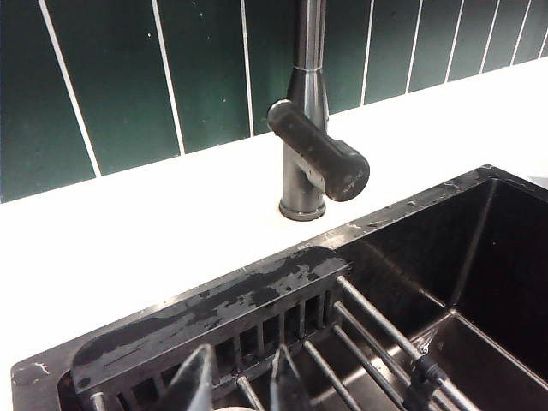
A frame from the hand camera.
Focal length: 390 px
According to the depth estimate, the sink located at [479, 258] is 477 mm from the camera.
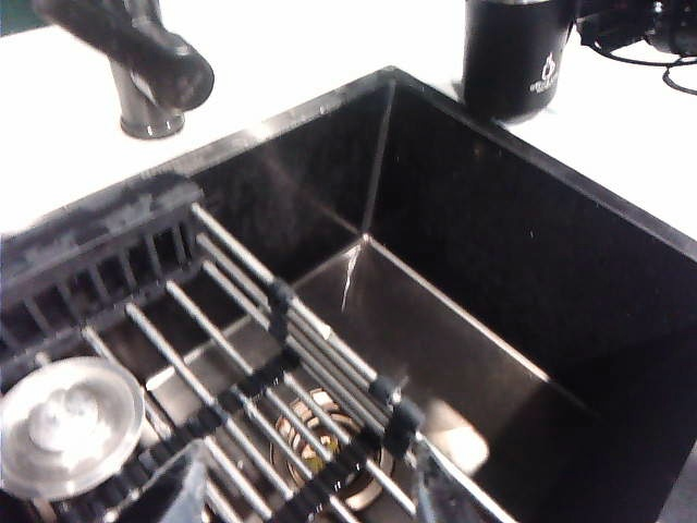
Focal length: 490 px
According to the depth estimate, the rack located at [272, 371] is 344 mm from the camera.
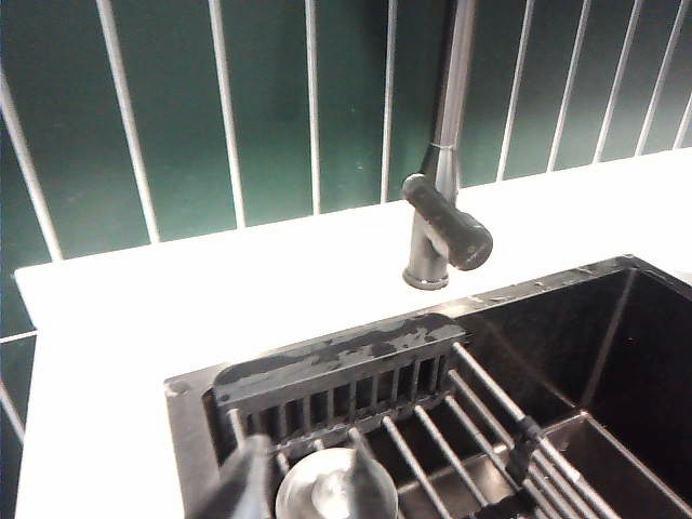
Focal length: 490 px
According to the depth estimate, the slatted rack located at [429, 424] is 425 mm from the camera.
